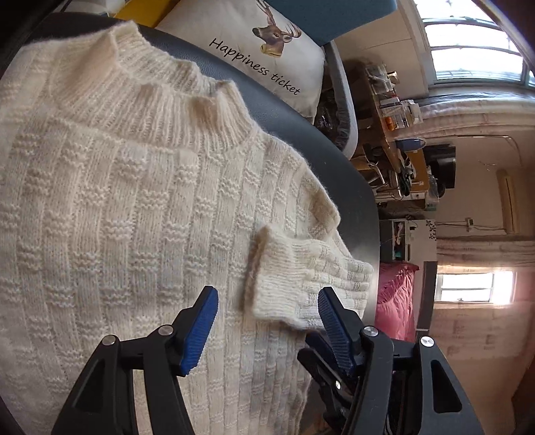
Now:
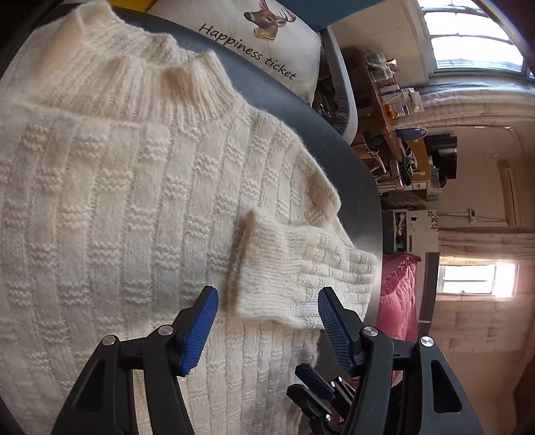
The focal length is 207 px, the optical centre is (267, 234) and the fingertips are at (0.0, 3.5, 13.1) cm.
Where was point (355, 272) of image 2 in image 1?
[352, 280]
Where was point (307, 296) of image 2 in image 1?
[309, 300]
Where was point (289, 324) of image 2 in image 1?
[294, 325]
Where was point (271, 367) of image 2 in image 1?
[277, 363]
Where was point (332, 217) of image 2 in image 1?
[333, 231]
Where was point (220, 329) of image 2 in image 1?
[237, 327]
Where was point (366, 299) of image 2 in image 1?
[363, 305]
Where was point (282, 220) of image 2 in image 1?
[289, 234]
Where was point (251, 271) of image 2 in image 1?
[265, 278]
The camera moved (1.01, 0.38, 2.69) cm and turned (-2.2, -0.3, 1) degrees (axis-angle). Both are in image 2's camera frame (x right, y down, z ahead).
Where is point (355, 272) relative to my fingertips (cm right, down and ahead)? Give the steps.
Match in image 1: (352, 280)
Lens distortion: small
With the camera's turn undone = (352, 280) rotated by (2.2, 0.3, -1) degrees = (353, 270)
Disparity in x = 353 - 355 = -2 px, too small to triangulate
Estimated depth ≈ 26.0 cm
Right of the camera ≈ 12.0 cm
Down from the camera ≈ 5.1 cm
From the fingertips = (right, down, depth) - fingertips = (12.0, 5.1, 26.0) - (0.0, 3.5, 13.1) = (12.0, 1.6, 12.9) cm
Between the fingers? no
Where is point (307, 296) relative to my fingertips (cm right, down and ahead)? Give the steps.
Match in image 1: (309, 300)
Lens distortion: small
With the camera's turn undone = (309, 300) rotated by (2.2, 0.3, -1) degrees = (311, 291)
Disparity in y = 291 - 296 = -5 px, too small to triangulate
Estimated depth ≈ 19.5 cm
Right of the camera ≈ 3.9 cm
Down from the camera ≈ 6.0 cm
From the fingertips = (right, down, depth) - fingertips = (3.9, 6.0, 19.5) - (0.0, 3.5, 13.1) = (3.9, 2.5, 6.4) cm
Between the fingers? no
